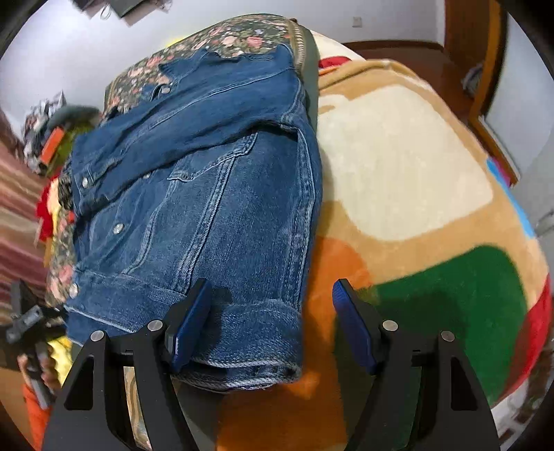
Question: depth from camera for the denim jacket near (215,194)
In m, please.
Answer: about 0.173 m

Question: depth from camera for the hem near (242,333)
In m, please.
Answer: about 0.094 m

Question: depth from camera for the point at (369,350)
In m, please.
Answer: about 0.063 m

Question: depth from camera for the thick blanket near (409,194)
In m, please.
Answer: about 0.148 m

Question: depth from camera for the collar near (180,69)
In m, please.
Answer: about 0.314 m

